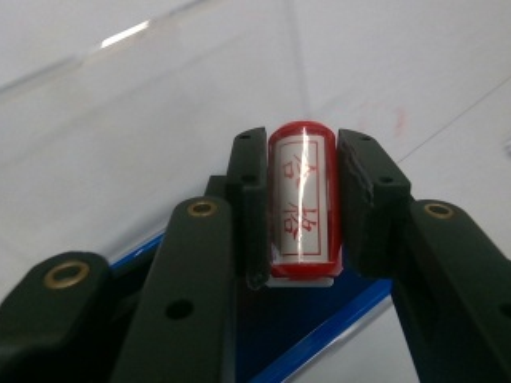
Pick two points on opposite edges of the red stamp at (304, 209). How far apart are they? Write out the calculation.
Actual span ≈ 5.0 cm
Opposite edges: (304, 122), (304, 284)
Apparent span = 284 - 122 = 162 px
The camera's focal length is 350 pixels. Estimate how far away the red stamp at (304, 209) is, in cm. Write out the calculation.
Distance from the camera = focal length · actual span / apparent span = 350 · 5.0 / 162 = 10.8 cm
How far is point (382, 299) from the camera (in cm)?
15.4
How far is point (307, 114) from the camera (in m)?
0.206
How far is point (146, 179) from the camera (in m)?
0.188
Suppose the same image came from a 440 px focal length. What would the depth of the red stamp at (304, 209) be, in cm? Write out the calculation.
Distance from the camera = focal length · actual span / apparent span = 440 · 5.0 / 162 = 13.6 cm
